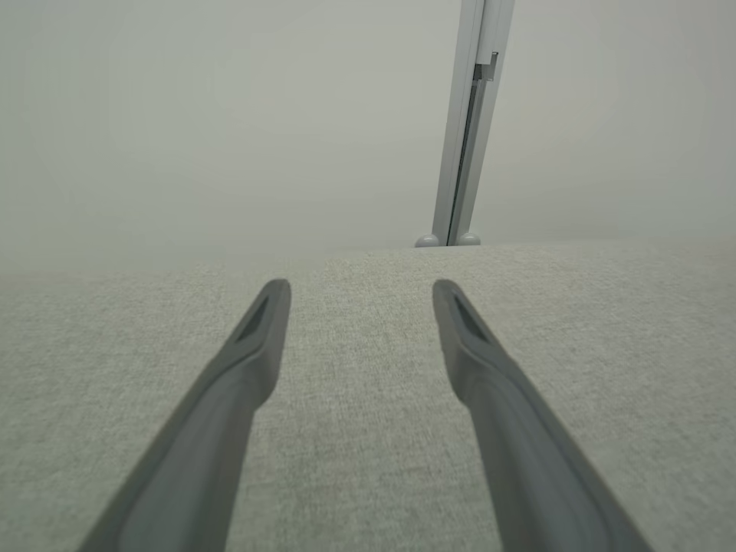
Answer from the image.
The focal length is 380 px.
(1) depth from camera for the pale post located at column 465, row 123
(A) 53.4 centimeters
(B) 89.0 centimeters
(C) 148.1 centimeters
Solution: A
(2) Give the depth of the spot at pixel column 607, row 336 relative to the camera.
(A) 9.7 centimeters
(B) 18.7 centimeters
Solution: B
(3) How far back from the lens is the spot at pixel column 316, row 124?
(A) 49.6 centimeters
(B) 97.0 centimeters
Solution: A
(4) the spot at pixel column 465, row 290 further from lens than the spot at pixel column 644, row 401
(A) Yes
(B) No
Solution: A
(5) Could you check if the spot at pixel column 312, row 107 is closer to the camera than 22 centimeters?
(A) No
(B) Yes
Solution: A
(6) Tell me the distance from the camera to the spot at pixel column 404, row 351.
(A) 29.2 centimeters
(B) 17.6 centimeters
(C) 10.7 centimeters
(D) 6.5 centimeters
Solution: B
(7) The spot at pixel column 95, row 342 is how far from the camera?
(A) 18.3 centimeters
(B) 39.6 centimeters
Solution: A
